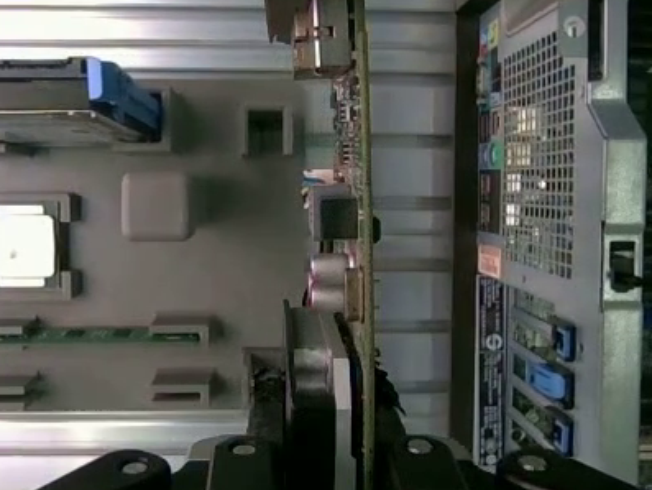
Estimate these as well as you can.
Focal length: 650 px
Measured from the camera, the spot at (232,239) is 40.4 centimeters away.
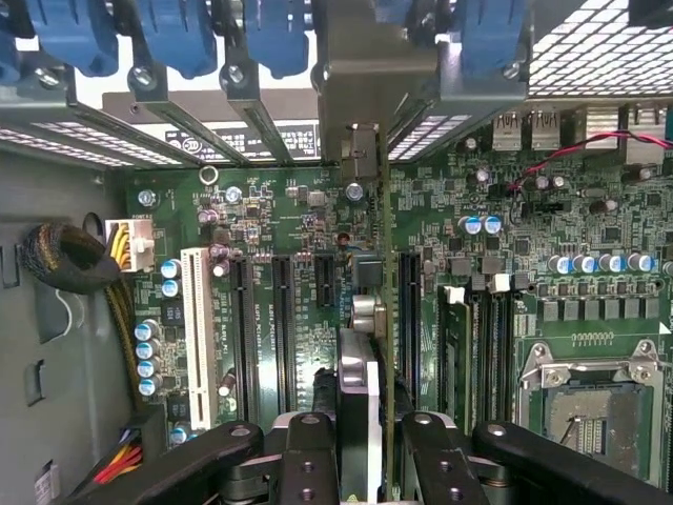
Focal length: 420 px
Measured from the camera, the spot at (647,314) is 20.2 centimeters away.
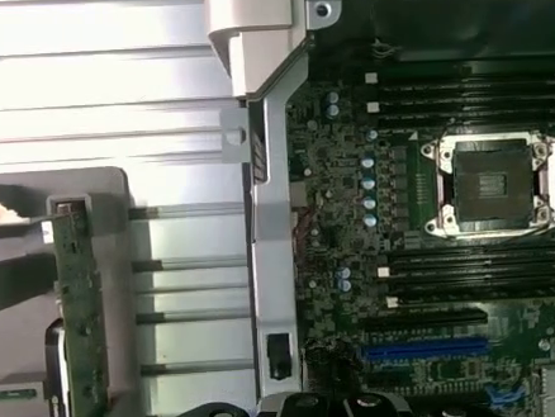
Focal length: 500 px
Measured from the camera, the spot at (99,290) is 36.0 centimeters away.
